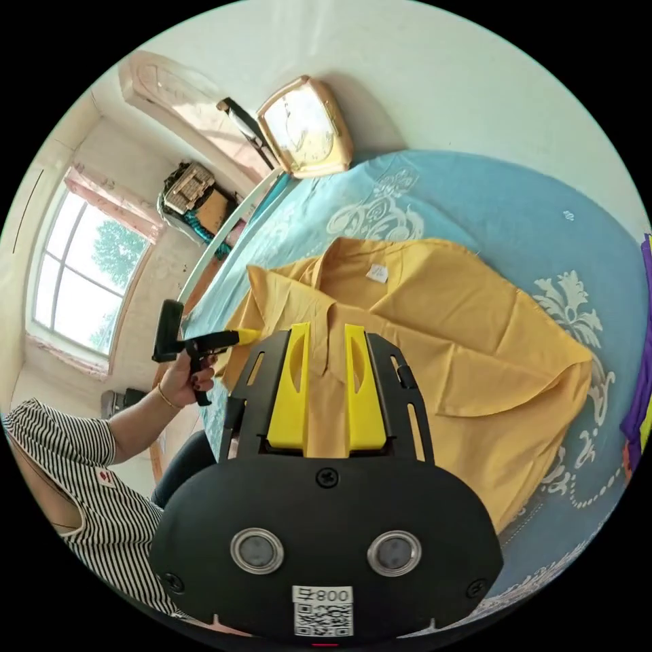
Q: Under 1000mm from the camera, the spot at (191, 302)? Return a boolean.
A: false
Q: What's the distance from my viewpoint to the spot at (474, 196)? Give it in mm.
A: 225mm
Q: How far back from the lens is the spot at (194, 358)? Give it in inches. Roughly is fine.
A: 10in
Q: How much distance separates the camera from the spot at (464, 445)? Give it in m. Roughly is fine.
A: 0.15m
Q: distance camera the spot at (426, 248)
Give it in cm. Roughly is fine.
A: 22cm
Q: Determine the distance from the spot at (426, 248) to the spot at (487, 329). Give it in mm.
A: 129mm
